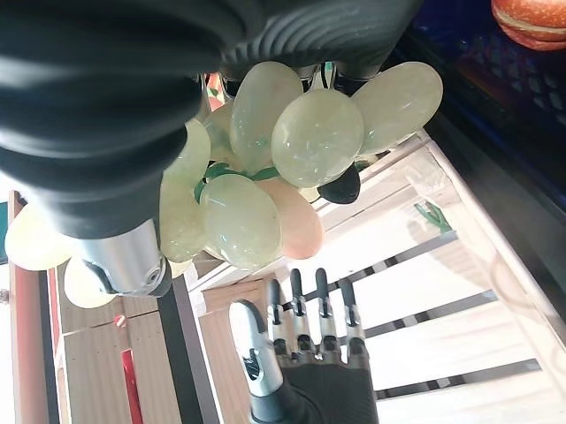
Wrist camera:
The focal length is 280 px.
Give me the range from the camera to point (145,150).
Its depth is about 57 mm.

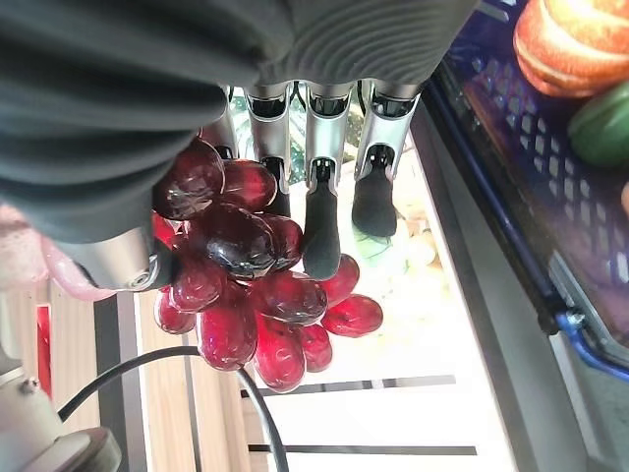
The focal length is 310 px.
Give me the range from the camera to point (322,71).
Its depth is about 70 mm.

